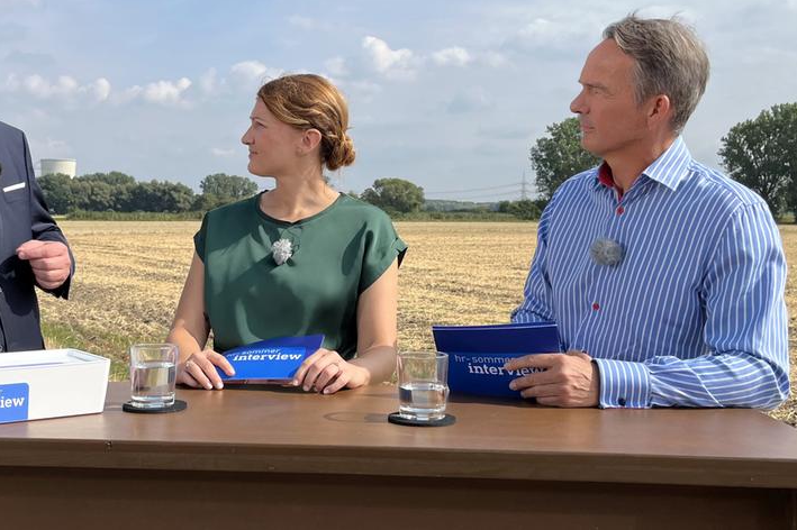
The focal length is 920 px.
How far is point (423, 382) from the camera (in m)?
2.303
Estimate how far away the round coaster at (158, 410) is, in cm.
240.2
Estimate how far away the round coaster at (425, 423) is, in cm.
227.7
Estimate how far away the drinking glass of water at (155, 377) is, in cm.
242.6
